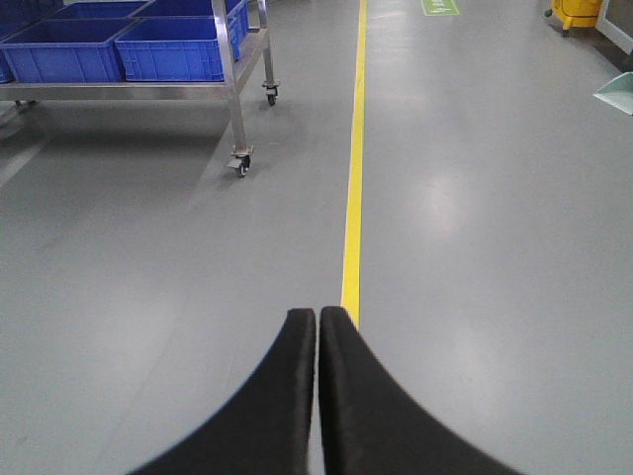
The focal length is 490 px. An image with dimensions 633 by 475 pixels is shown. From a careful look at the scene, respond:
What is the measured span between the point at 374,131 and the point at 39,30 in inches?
62.45

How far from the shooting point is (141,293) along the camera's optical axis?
1.566m

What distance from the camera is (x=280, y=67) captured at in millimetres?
3155

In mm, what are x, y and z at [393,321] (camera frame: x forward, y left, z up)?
(1429, -225, -290)

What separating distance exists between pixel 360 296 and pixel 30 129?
207.9 cm

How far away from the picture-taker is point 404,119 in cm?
249.3

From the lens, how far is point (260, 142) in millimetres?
2354

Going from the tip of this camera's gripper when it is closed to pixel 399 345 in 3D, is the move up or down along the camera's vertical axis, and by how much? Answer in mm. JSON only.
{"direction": "down", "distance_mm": 314}

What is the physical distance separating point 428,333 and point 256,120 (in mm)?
1578

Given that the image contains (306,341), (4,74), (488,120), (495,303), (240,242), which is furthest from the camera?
(488,120)

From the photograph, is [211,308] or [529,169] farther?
[529,169]

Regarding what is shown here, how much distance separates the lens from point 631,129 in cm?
230.7

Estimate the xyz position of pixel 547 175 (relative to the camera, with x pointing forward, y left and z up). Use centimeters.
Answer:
(201.7, -94.9, 19.1)

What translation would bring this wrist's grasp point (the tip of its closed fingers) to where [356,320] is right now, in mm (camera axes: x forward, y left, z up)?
(1317, -119, -259)

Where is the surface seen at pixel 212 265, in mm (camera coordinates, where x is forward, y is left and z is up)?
(1654, 352, -148)

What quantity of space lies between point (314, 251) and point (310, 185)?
42.3cm

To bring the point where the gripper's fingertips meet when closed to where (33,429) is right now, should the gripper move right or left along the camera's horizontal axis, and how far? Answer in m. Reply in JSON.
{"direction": "left", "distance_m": 0.694}

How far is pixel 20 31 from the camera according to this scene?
209.4 centimetres

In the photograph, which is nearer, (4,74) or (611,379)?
(611,379)

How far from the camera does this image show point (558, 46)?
3263 millimetres

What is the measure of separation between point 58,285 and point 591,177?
2.032 m

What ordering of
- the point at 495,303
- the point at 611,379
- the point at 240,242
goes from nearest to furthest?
the point at 611,379 → the point at 495,303 → the point at 240,242

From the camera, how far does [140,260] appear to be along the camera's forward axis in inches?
66.64

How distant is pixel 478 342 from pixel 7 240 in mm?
1674

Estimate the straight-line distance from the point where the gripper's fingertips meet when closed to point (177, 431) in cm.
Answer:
121.3

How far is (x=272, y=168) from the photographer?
214.8cm
